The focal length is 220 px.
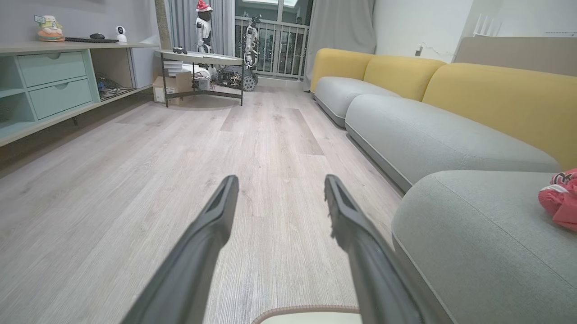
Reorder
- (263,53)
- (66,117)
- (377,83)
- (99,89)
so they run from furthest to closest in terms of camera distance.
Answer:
(263,53) > (377,83) > (99,89) > (66,117)

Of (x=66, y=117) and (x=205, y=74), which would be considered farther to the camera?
(x=205, y=74)

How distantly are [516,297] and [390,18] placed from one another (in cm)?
358.0

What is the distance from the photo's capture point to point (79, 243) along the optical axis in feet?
2.161

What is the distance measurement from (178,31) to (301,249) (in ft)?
11.611

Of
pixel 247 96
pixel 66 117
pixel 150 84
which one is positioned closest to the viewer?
pixel 66 117

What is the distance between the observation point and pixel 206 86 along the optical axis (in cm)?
278.4

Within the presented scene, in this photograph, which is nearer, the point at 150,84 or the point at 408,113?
the point at 408,113

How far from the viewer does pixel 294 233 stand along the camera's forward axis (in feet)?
2.618

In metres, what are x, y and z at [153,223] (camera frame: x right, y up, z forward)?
(-0.473, -0.245, 0.769)

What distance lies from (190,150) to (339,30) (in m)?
3.220

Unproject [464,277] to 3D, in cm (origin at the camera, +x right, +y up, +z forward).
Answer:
(37.0, -25.8, 43.8)

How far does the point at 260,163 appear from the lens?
125.4cm

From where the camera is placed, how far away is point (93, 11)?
1684 millimetres

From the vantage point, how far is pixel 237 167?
1.178 m

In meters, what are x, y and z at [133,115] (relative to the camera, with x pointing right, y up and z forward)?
(-1.241, 0.316, 1.757)

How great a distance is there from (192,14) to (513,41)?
3.570 m

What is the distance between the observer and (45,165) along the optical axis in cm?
100.7

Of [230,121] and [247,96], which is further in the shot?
[247,96]

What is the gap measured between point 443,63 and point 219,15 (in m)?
3.079

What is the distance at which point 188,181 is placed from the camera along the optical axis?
40.32 inches

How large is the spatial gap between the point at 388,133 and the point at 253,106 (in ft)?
5.158

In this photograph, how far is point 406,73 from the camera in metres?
2.029
